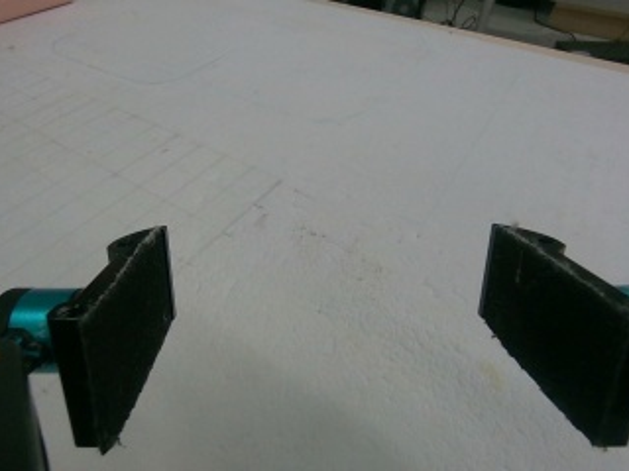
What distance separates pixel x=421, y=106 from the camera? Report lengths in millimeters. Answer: 291 millimeters.
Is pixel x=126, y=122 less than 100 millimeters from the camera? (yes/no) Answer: No.
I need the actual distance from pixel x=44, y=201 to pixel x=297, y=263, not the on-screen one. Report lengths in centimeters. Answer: 13.6 centimeters.
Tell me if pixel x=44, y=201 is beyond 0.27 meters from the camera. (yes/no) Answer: No.
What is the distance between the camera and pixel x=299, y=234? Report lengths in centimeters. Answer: 20.1 centimeters.
